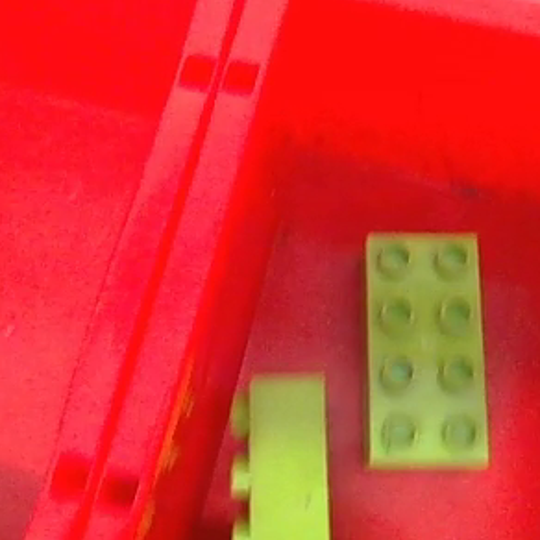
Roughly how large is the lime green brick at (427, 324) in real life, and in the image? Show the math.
Physical size ≈ 6.4 cm
Edges: (427, 235), (427, 466)
Size in the image = 466 − 235 = 231 px
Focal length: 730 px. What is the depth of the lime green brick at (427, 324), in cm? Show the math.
Depth = focal length × physical size ÷ size in the image = 730 × 6.4 ÷ 231 = 20.2 cm
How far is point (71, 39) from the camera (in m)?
0.20
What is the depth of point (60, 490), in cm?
13.7
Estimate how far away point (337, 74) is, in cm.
18.5
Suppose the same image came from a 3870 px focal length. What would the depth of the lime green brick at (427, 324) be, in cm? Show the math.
Depth = focal length × physical size ÷ size in the image = 3870 × 6.4 ÷ 231 = 107.2 cm
